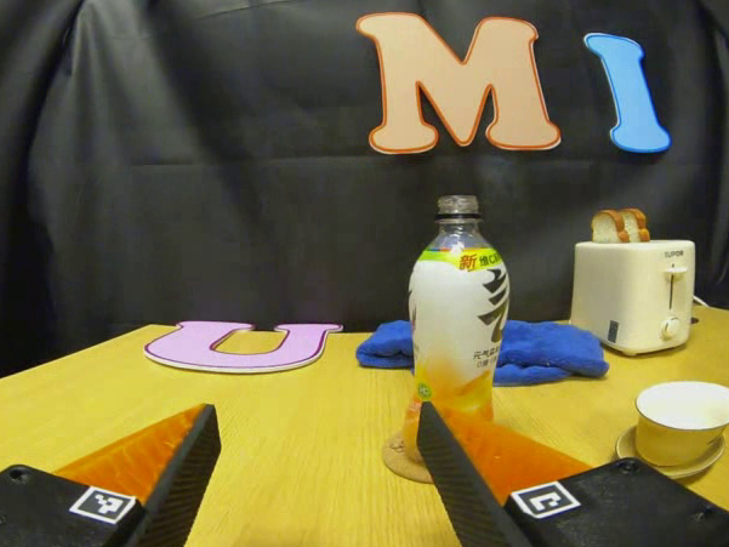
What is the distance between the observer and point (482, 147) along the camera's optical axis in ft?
2.262

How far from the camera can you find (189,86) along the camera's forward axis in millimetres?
722

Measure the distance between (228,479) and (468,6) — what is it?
0.977 m

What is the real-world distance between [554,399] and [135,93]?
1.044m

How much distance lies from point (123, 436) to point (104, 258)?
2.002 feet

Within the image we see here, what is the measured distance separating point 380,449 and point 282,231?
55.8 centimetres

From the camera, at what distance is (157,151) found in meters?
0.737

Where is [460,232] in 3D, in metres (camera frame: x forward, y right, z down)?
(0.257, 0.065, -0.031)

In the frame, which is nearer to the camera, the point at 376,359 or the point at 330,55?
the point at 376,359

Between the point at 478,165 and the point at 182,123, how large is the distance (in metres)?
0.641

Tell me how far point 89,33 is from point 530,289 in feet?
4.312

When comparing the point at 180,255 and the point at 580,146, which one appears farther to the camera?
the point at 180,255

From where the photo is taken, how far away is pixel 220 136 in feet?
2.405

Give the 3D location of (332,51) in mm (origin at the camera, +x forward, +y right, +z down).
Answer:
(675, -55, -513)

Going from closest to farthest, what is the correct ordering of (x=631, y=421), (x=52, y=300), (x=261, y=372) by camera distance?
1. (x=631, y=421)
2. (x=261, y=372)
3. (x=52, y=300)

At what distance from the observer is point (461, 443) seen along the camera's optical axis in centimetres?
11.9

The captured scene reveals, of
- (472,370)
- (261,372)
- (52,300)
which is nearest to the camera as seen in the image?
(472,370)

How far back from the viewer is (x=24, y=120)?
0.565m

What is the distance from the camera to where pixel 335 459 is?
0.285m

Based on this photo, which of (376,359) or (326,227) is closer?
(376,359)

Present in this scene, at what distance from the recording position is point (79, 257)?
689 millimetres

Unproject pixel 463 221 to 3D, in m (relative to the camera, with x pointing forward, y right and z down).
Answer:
(0.258, 0.069, -0.039)

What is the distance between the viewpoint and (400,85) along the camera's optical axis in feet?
2.166
